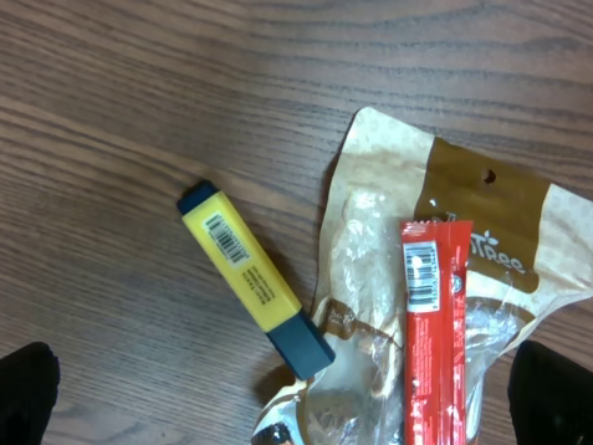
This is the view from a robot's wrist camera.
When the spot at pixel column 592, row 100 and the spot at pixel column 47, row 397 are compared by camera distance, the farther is the spot at pixel column 592, row 100.
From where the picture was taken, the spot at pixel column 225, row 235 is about 0.206 m away.
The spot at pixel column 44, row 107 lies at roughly 0.201 m from the camera.
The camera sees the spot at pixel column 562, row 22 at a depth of 0.215 m.
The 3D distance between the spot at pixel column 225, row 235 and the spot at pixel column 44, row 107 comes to 0.116 m.
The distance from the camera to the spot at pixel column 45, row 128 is 0.203 m.
